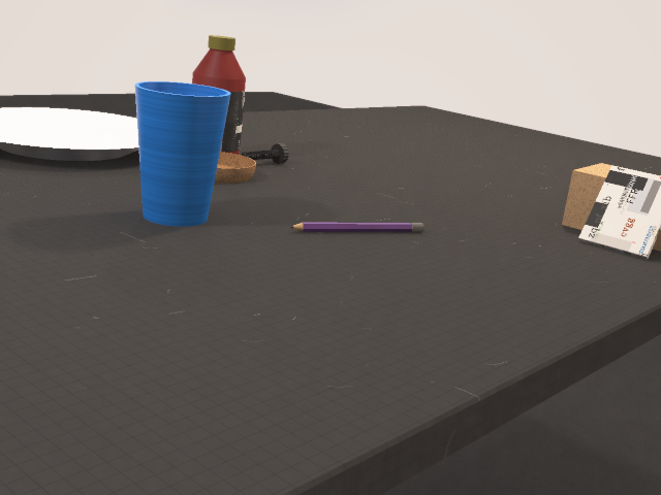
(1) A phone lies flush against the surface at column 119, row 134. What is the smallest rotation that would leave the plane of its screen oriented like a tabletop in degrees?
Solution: 18
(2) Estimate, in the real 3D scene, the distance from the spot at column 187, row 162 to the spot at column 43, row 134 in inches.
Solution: 15
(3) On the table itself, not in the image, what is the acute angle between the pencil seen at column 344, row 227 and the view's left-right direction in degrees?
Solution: 21
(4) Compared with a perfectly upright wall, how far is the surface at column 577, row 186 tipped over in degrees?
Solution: 0
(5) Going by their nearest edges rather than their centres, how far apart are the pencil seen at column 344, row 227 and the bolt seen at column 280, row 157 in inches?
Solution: 9
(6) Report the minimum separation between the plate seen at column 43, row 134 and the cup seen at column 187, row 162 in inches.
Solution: 5
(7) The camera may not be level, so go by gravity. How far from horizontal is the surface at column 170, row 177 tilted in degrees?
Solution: 84
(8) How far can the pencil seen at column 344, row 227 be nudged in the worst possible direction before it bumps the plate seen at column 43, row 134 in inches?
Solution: 9
